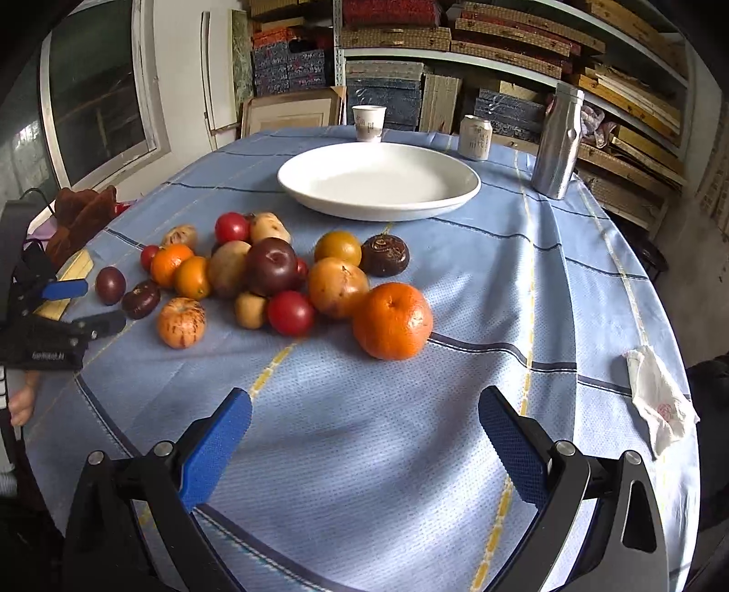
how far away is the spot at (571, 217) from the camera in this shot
Roughly 33.4 cm
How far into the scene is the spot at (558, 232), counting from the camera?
Roughly 27.8 cm
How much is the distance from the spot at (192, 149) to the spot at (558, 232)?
Roughly 166.7 cm
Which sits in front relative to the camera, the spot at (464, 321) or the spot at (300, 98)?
The spot at (464, 321)
